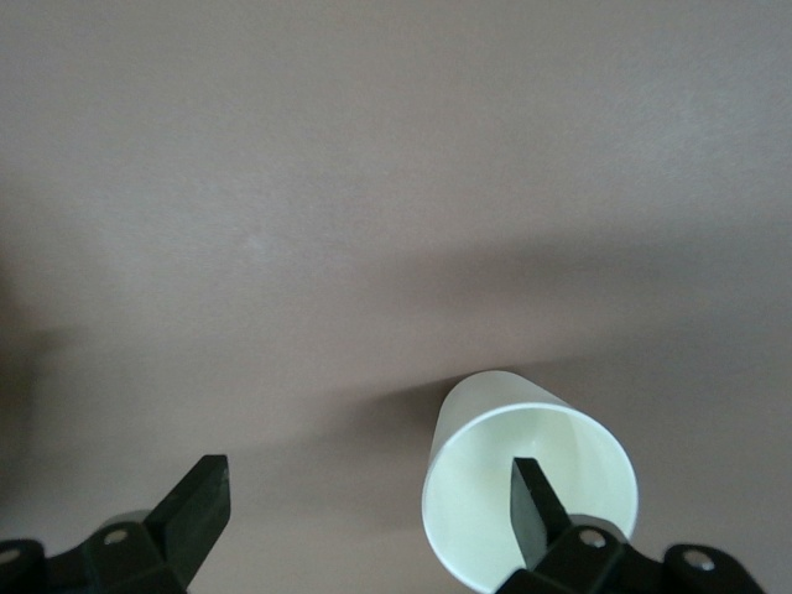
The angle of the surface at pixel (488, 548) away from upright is 5 deg.
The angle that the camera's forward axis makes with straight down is 6 deg.
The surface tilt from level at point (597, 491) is 87 deg.
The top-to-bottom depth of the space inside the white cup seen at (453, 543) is 8.0cm.
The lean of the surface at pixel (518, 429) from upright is 83 deg.
